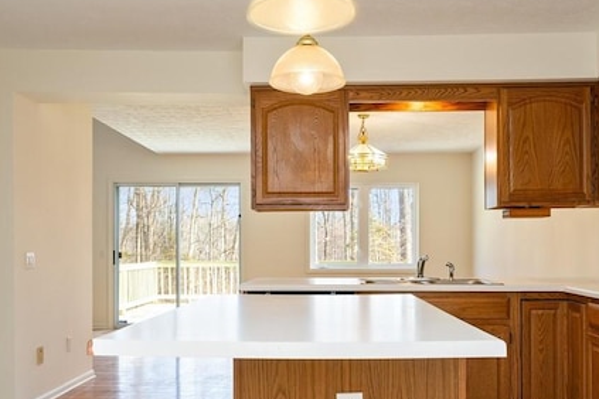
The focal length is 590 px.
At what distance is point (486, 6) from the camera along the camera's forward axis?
3149mm

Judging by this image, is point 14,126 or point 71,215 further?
point 71,215

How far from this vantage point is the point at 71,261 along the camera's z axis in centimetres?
461

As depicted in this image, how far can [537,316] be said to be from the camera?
10.9ft

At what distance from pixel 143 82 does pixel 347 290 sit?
1.88 m

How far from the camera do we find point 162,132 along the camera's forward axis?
6343 mm

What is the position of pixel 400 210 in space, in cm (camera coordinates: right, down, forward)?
(132, 14, 777)

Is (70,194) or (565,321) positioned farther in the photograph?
(70,194)

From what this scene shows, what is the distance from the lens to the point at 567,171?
11.7ft

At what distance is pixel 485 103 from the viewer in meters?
3.76

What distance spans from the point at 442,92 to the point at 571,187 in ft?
3.17

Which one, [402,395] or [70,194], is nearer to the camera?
[402,395]

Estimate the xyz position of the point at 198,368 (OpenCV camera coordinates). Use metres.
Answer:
(-0.91, 1.53, 5.29)

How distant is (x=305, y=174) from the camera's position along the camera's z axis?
3648mm

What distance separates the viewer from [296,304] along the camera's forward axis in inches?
90.4

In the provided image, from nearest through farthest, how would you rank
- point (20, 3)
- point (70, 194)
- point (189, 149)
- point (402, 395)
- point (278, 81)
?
point (402, 395), point (278, 81), point (20, 3), point (70, 194), point (189, 149)

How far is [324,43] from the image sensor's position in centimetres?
361

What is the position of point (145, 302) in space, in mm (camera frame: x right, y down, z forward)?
(-2043, 1364, 7819)

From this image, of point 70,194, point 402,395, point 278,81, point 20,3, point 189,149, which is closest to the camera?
point 402,395

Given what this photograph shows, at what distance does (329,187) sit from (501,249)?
335 cm

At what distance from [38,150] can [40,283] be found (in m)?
0.92

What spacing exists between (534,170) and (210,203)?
16.3 feet

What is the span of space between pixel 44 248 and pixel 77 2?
1.84 metres
